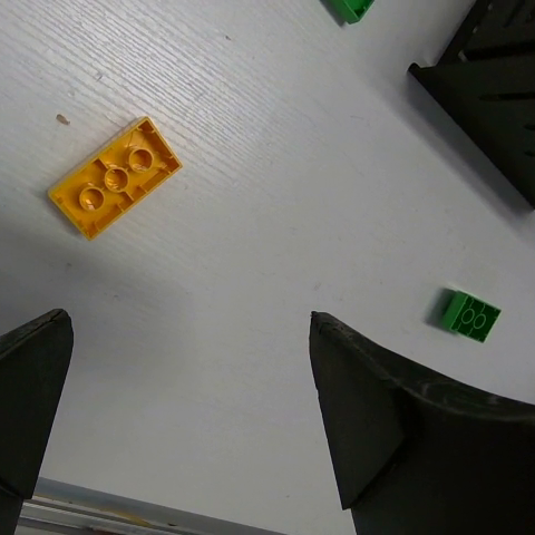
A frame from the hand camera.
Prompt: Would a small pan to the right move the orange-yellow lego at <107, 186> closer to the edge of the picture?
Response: Yes.

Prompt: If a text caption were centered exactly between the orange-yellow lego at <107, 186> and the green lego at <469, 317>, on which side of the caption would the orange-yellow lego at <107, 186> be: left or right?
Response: Left.

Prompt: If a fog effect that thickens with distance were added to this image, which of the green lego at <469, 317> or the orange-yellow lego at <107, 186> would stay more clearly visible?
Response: The orange-yellow lego.

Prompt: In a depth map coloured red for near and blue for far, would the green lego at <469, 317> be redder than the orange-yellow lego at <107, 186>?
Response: No.

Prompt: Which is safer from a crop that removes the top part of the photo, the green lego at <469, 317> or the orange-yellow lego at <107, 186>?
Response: The green lego.

